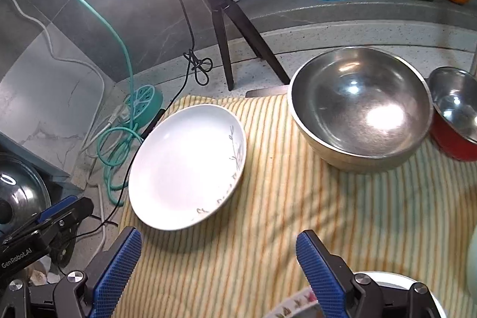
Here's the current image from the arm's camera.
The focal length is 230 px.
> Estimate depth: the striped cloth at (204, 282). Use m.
0.231 m
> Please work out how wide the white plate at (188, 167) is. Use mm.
174 mm
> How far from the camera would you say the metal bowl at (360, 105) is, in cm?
20.0 cm
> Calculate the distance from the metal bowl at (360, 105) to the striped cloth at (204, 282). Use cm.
25.5 cm
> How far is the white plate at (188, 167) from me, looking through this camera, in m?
0.313 m
